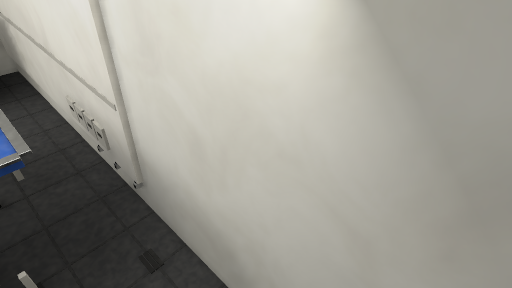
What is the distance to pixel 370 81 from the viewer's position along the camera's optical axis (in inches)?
22.91

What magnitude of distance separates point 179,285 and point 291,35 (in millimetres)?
1507

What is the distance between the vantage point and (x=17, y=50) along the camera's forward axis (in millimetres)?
2736

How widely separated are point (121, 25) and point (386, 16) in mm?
1050

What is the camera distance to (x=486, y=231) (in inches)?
21.74

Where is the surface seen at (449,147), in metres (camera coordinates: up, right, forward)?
(-0.006, 0.340, 0.533)

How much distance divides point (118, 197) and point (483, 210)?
209.8 centimetres

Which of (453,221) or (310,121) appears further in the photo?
(310,121)

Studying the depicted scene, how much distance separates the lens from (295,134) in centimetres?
78.6

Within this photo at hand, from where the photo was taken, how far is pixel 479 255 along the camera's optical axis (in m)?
0.581

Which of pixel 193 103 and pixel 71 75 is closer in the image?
pixel 193 103

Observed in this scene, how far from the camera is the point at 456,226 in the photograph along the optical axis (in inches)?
23.16

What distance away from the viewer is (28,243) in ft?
5.929

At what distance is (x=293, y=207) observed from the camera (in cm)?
93.0

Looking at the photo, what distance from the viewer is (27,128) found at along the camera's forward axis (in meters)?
2.653

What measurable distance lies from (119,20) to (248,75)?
2.325 ft

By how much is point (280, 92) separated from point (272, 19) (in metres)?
0.171

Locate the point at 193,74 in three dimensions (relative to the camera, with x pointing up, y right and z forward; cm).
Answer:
(22.8, -20.5, 99.5)

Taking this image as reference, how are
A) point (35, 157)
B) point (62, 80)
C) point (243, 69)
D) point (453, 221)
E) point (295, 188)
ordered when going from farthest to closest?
point (35, 157)
point (62, 80)
point (295, 188)
point (243, 69)
point (453, 221)

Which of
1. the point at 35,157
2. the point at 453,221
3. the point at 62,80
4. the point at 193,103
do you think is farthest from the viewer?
the point at 35,157

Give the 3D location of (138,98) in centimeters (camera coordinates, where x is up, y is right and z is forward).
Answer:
(20.9, -54.1, 139.8)

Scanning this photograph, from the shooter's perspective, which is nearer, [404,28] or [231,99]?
[404,28]

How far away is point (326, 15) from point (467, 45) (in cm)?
24.5
